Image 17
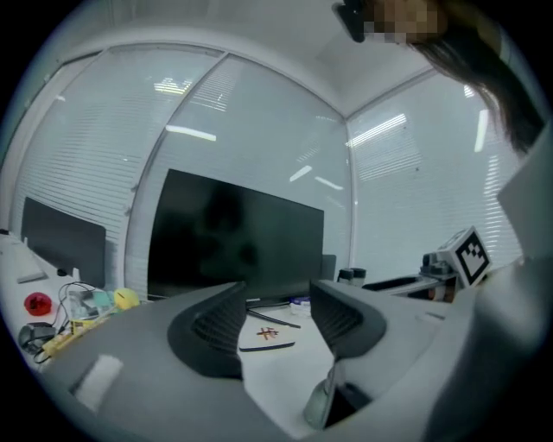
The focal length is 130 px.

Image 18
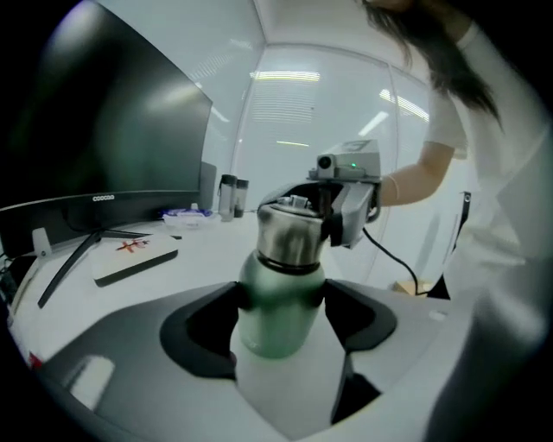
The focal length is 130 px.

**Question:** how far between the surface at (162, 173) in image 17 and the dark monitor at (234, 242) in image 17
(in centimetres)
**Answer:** 40.6

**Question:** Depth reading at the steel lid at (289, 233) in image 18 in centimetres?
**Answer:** 8.2

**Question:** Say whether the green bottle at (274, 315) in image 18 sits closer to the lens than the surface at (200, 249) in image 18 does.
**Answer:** Yes.

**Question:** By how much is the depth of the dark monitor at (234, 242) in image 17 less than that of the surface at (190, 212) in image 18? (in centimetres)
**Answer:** 5.9

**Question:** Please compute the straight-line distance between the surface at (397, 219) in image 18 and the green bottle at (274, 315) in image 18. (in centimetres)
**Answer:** 111.4

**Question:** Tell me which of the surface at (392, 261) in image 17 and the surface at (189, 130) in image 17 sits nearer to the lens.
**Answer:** surface at (189, 130) in image 17

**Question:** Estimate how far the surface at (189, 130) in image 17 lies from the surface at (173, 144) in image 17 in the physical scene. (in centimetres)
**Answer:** 9.8

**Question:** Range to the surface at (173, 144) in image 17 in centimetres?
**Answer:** 41.0

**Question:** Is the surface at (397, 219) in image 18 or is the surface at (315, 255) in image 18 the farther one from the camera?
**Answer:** surface at (397, 219) in image 18

